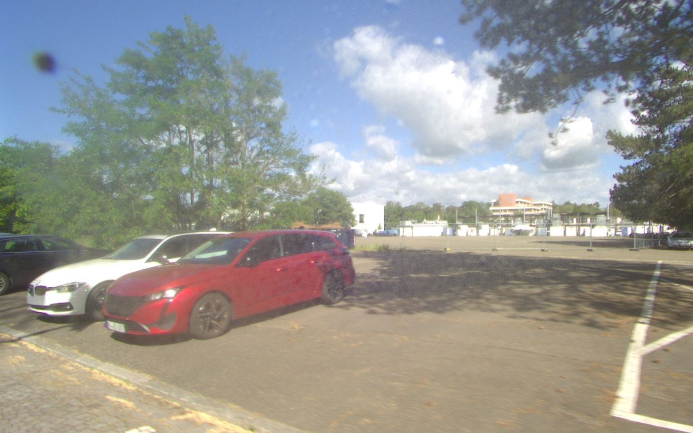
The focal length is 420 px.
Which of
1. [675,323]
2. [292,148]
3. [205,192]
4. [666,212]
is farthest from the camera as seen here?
[666,212]

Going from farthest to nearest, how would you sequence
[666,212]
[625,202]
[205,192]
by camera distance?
[625,202]
[666,212]
[205,192]

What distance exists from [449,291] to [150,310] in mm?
6095

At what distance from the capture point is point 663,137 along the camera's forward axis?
38.0 m

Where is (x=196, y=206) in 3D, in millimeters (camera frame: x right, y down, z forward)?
(-7504, -444, 21484)

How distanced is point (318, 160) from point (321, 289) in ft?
50.7

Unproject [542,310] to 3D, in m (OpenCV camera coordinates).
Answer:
(3.40, 1.58, 7.13)

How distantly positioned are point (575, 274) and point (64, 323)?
38.7 ft

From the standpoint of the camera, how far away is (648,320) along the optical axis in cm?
615

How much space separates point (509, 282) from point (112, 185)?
1594 cm

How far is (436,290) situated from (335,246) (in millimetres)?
2565

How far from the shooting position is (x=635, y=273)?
1159cm

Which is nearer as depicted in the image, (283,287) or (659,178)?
(283,287)

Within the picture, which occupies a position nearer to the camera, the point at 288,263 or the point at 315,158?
the point at 288,263

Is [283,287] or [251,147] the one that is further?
[251,147]

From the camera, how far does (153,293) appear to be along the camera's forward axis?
18.5ft

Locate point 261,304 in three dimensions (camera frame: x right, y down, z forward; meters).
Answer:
(-1.34, 1.33, 6.63)

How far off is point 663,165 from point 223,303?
4181cm

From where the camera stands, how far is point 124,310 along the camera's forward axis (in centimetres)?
566

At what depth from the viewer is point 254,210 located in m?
22.8

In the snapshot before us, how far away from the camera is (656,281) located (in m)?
9.95

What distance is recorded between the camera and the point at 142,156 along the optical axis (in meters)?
17.6

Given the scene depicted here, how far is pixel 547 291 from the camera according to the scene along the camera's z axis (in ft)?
28.8
